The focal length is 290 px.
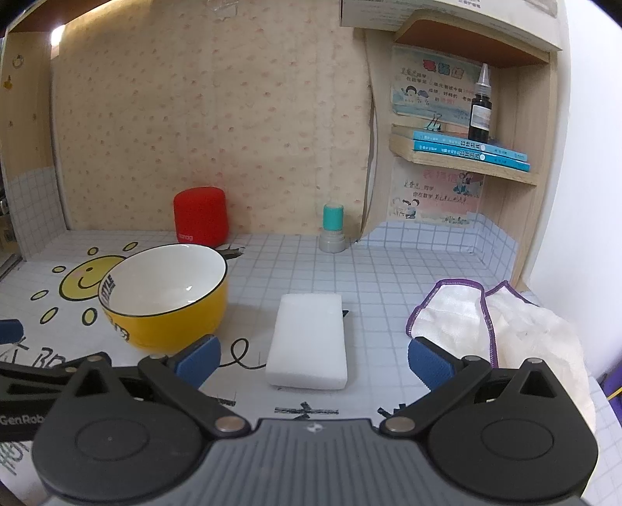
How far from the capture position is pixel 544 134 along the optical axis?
0.716 feet

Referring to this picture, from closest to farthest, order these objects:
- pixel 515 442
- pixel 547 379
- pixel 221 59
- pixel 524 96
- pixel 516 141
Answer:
pixel 515 442
pixel 547 379
pixel 524 96
pixel 516 141
pixel 221 59

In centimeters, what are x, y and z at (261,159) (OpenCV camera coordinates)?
(-7.7, -16.1, 39.2)

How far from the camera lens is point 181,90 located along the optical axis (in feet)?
1.089

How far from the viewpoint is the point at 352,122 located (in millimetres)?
354

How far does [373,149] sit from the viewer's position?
14.43 inches

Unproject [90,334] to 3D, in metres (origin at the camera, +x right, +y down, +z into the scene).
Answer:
(-0.234, 0.067, 0.229)

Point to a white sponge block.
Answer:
[309, 341]

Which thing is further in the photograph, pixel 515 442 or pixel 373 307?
pixel 373 307

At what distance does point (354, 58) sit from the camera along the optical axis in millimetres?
306

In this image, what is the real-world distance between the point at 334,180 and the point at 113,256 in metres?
0.362

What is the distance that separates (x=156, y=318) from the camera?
17.1 centimetres

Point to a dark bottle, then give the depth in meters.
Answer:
(480, 111), 0.237 meters

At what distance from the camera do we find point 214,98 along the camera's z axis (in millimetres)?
343

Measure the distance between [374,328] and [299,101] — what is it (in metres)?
0.306

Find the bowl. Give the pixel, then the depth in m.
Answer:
(165, 296), 0.260 m

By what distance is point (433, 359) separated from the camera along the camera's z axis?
103mm

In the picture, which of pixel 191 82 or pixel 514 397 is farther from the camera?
pixel 191 82

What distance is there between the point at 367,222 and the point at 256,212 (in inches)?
6.76

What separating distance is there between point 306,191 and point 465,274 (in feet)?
0.850
